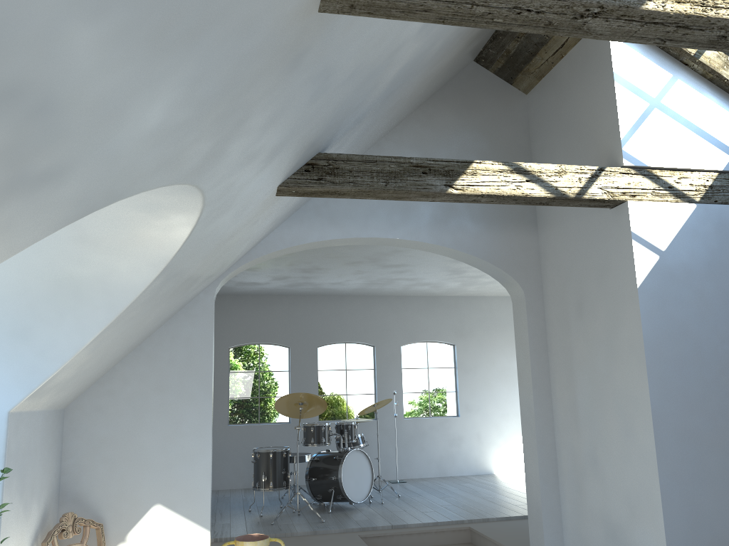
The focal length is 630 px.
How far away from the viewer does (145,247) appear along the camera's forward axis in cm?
321

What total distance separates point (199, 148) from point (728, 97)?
13.4 ft

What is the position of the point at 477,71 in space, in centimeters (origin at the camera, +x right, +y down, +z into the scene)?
(102, -182, 569)

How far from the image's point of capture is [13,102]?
1.28m

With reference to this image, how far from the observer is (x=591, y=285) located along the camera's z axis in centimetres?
468

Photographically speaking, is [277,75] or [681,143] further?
[681,143]

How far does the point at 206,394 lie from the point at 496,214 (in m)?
2.82

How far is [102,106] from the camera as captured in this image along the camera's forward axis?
1544mm

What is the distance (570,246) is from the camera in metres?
4.98

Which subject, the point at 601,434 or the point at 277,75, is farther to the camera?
the point at 601,434

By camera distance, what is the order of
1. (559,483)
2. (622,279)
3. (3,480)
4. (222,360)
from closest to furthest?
(3,480) < (622,279) < (559,483) < (222,360)

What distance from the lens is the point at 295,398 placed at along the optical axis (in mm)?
7337

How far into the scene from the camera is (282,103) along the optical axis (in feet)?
8.47

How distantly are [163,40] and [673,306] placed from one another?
148 inches

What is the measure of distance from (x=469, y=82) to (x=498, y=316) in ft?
19.3

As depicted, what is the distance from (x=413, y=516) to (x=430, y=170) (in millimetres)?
4441

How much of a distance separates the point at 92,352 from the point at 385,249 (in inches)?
156

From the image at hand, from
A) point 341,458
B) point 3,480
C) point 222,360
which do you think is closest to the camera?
point 3,480

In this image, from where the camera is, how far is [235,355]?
9.91 metres

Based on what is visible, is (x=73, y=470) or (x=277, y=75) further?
(x=73, y=470)

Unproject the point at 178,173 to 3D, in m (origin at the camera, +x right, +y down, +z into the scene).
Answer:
(-0.69, -0.37, 2.33)

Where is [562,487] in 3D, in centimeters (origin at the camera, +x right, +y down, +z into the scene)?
(159, 172, 506)

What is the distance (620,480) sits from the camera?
4.31m
